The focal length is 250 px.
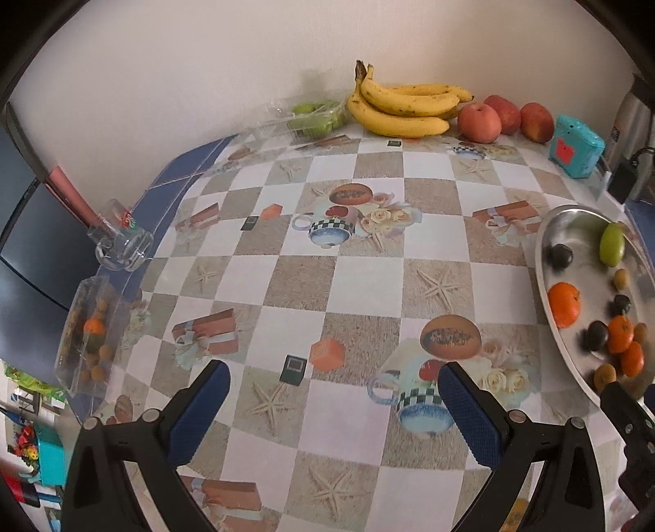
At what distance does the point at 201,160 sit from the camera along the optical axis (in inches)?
19.05

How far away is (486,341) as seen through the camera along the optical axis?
178 mm

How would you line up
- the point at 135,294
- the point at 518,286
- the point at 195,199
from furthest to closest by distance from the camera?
the point at 195,199 → the point at 135,294 → the point at 518,286

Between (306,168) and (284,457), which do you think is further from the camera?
(306,168)

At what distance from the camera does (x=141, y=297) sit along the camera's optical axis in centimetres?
30.2

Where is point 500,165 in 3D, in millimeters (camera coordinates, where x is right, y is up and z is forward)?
(239, 175, 267)

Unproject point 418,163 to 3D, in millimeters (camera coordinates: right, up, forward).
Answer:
(116, 168, 294)

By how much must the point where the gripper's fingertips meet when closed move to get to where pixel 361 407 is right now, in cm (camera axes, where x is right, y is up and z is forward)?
(2.3, -5.7, 4.6)

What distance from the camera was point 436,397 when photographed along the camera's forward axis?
16.7 cm

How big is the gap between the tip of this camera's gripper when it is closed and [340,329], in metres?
0.084

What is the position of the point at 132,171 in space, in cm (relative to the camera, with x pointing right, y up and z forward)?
(-73.1, 42.8, 63.1)

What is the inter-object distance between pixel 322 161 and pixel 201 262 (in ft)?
0.729

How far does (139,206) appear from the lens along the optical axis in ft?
1.555

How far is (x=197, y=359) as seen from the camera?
230mm

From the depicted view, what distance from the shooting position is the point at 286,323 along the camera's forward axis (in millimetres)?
228

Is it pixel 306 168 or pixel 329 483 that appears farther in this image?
pixel 306 168

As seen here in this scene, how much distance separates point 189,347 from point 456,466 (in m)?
0.279

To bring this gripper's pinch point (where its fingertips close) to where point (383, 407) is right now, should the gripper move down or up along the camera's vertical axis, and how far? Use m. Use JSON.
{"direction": "down", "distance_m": 0.055}

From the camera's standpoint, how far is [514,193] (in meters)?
0.239

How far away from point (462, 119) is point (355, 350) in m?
0.368

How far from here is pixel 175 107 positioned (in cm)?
43.9

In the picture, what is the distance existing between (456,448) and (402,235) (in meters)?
0.204

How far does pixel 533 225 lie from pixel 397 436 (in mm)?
263

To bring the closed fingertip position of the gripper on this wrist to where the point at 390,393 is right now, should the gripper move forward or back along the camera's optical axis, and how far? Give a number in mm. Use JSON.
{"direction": "forward", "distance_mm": 47}

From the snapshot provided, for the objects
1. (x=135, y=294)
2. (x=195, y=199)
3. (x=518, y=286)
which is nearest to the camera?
(x=518, y=286)

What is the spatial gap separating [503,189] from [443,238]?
128 mm
